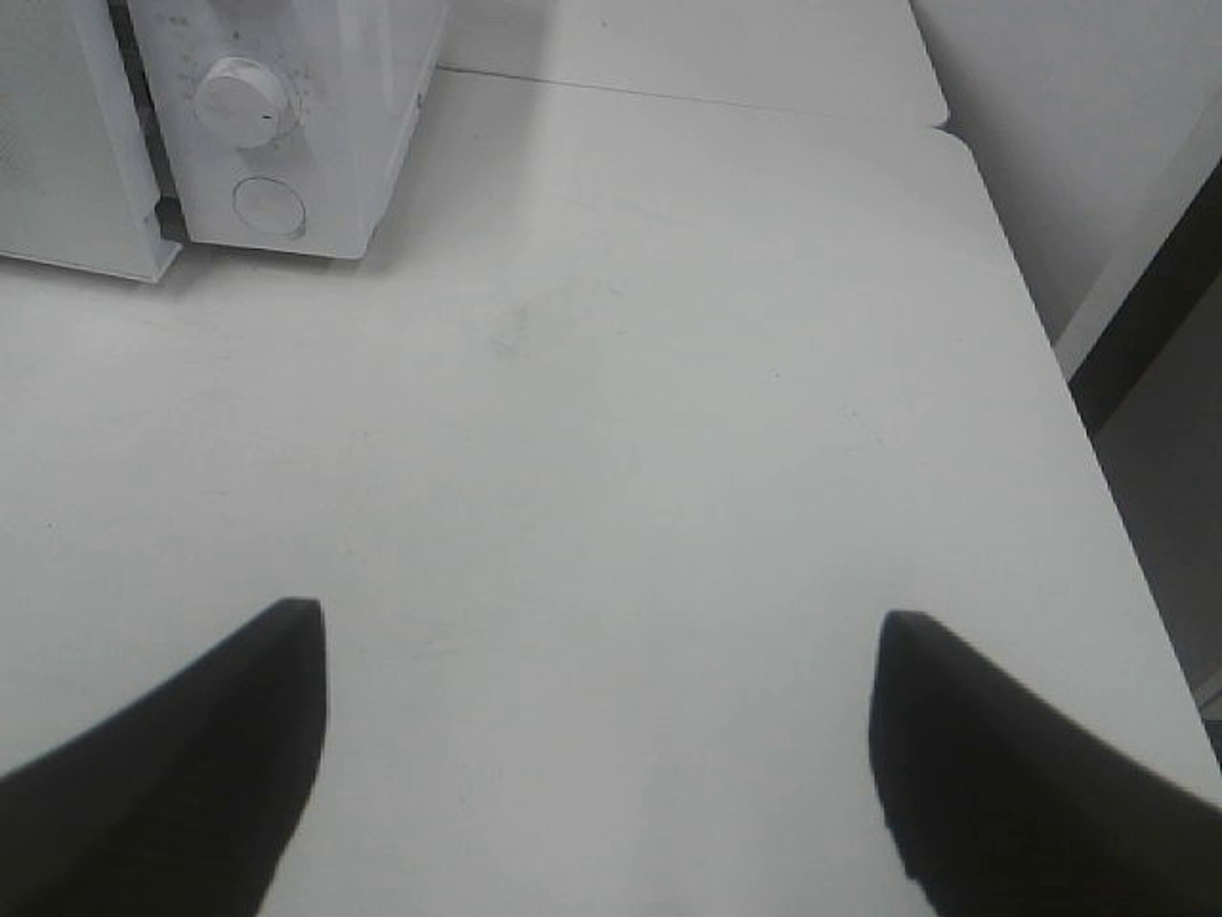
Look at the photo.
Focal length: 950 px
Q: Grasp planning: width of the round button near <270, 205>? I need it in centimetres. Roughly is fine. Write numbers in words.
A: three centimetres
